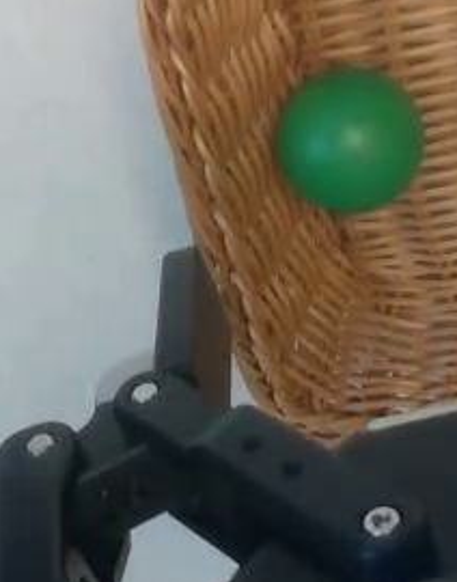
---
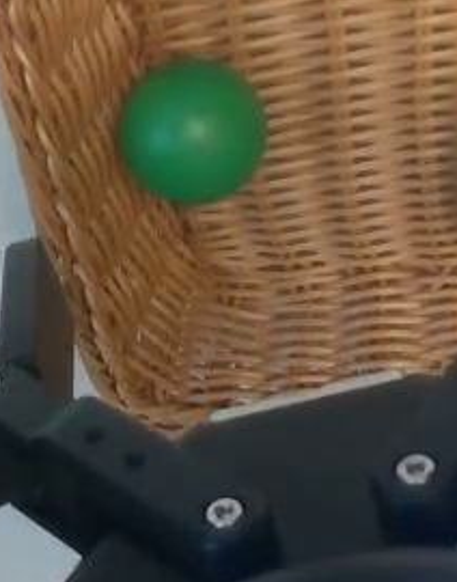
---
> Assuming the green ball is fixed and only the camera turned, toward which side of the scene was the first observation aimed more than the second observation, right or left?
left
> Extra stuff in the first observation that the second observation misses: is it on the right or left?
left
